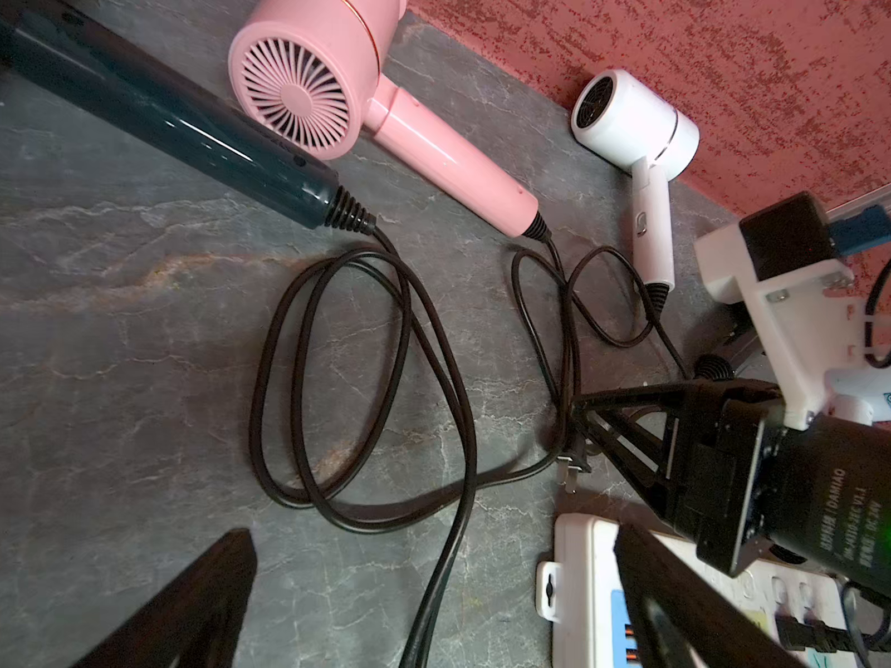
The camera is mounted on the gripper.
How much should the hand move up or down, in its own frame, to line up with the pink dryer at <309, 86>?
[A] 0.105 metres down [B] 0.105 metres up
B
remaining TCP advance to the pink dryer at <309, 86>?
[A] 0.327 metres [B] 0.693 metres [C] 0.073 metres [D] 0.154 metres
D
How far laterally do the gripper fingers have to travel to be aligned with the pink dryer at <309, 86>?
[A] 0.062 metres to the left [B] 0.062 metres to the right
A
